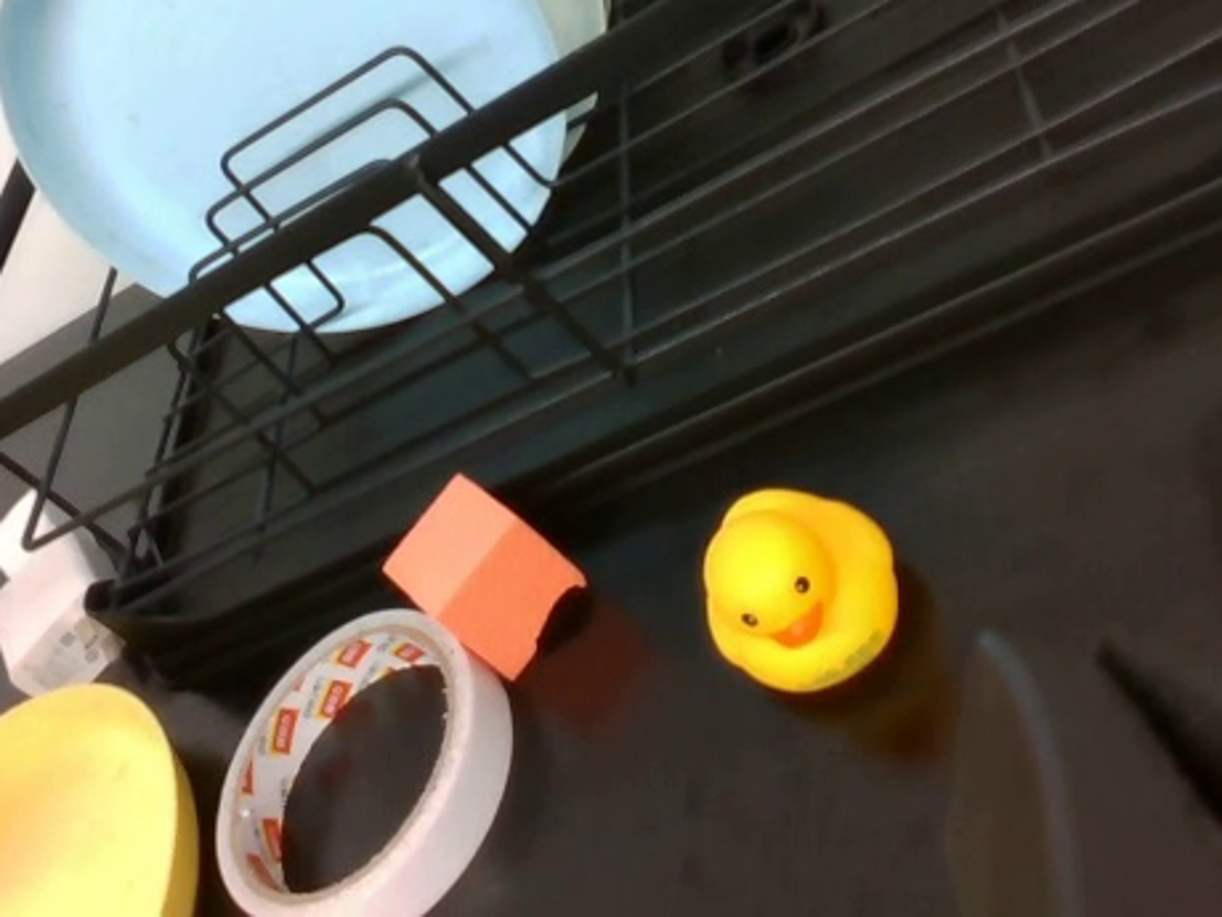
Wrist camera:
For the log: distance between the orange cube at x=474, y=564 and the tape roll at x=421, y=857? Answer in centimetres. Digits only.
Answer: 7.8
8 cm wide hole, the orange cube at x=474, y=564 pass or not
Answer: yes
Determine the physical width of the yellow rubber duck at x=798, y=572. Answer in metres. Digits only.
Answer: 0.044
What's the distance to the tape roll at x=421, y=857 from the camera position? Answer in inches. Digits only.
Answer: 16.4
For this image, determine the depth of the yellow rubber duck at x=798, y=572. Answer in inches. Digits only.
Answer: 14.8
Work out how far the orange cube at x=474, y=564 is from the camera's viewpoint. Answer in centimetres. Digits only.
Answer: 44.6
